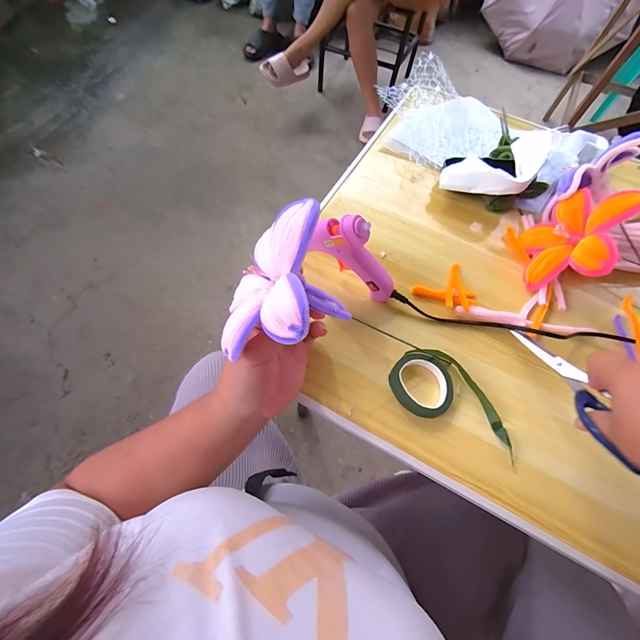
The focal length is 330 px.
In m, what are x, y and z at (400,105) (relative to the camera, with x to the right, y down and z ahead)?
(0.136, -0.361, 0.551)

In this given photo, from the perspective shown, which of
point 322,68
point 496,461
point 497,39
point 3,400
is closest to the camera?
point 496,461

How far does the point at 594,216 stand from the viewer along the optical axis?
346mm

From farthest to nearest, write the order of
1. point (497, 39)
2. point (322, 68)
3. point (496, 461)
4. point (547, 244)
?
point (497, 39), point (322, 68), point (547, 244), point (496, 461)

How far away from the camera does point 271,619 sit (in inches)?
7.27

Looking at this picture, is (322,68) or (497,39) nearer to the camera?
(322,68)

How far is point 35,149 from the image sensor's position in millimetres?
1474

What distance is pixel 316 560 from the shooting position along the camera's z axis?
0.227 meters

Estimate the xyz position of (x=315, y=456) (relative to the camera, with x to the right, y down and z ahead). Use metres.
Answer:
(-0.014, 0.408, 0.978)

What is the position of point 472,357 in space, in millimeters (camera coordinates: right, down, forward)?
(164, 40, 352)

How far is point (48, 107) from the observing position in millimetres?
1452

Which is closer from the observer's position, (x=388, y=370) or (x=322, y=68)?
(x=388, y=370)

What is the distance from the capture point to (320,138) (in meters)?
1.623

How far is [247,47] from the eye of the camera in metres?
1.757

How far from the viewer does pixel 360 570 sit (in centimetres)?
24.0

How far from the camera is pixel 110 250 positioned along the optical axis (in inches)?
48.54

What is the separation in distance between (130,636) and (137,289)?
4.237 ft

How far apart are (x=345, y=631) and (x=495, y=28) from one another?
105.69 inches

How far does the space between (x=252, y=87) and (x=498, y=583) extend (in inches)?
84.84

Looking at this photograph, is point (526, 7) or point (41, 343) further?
point (526, 7)

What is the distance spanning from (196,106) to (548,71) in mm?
2007

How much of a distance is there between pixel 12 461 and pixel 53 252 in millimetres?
746

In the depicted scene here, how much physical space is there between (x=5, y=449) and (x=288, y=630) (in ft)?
3.986
